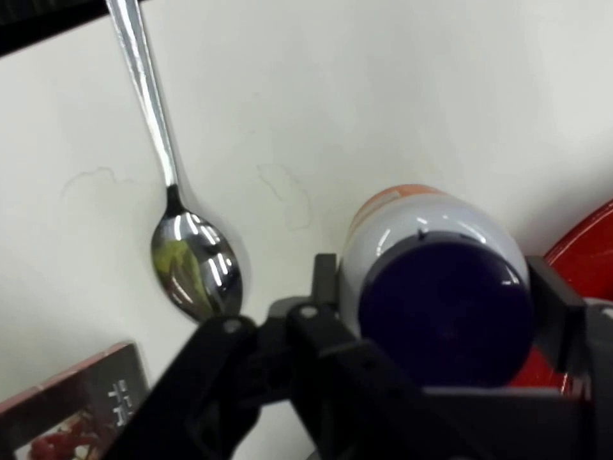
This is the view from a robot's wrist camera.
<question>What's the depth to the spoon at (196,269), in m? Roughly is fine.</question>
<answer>Relative to the camera, the spoon at (196,269) sits at a depth of 0.24 metres.</answer>
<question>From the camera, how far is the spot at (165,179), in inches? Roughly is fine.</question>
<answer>The spot at (165,179) has a depth from the camera of 10 inches.</answer>
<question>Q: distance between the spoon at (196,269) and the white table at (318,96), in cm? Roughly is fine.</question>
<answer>A string stretched from the spoon at (196,269) to the white table at (318,96) would measure 11 centimetres.</answer>
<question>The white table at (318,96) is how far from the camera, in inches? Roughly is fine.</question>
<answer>Looking through the camera, the white table at (318,96) is about 9 inches away.</answer>
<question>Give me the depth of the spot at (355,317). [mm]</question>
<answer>The distance from the camera to the spot at (355,317) is 141 millimetres.</answer>
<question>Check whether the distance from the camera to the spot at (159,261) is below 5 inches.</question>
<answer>no</answer>
